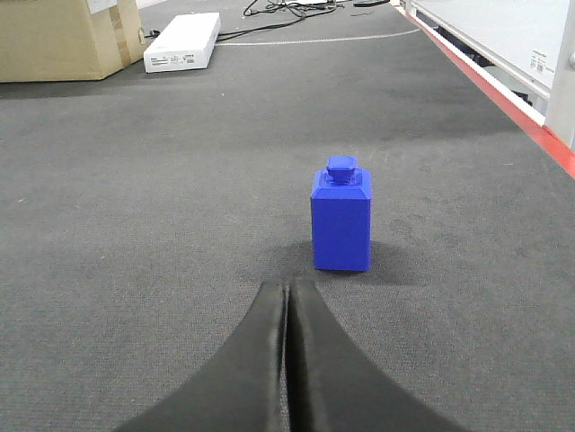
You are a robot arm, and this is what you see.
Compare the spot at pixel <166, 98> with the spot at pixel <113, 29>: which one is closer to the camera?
The spot at pixel <166, 98>.
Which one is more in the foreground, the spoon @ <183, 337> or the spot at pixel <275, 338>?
I can't spot any spoon.
